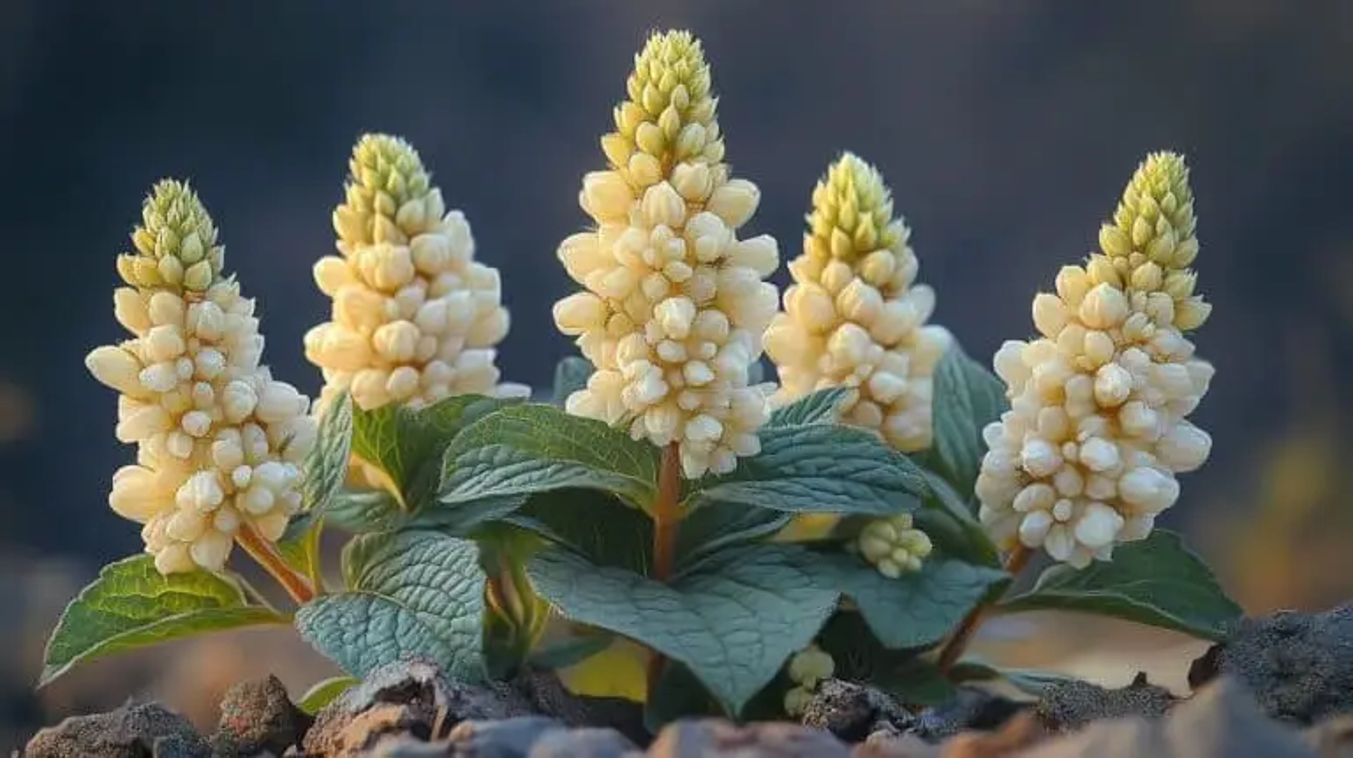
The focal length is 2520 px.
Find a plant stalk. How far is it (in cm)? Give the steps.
Position in the image: (665, 536)
Edge pixels: (650, 700), (672, 443)
Size in the image = √((672 − 650)² + (700 − 443)²) = 258 px
True size ≈ 3.9 cm
Distance = focal length × true size ÷ size in the image = 2520 × 3.9 ÷ 258 = 38.1 cm
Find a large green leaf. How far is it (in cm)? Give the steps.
Position in the image: (703, 609)
Edge pixels: (538, 591), (820, 623)
Size in the image = √((820 − 538)² + (623 − 591)²) = 284 px
True size ≈ 4.1 cm
Distance = focal length × true size ÷ size in the image = 2520 × 4.1 ÷ 284 = 36.4 cm
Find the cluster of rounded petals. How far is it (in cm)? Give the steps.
Position in the image: (672, 272)
Edge pixels: (658, 36), (689, 476)
Size in the image = √((689 − 658)² + (476 − 36)²) = 441 px
True size ≈ 6.4 cm
Distance = focal length × true size ÷ size in the image = 2520 × 6.4 ÷ 441 = 36.6 cm
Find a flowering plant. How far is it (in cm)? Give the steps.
Position in the image: (650, 438)
Edge pixels: (122, 438), (1205, 438)
Size in the image = 1205 − 122 = 1083 px
True size ≈ 16.6 cm
Distance = focal length × true size ÷ size in the image = 2520 × 16.6 ÷ 1083 = 38.6 cm
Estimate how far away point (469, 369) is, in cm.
41.6
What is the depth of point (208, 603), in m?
0.397
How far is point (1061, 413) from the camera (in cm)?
38.6
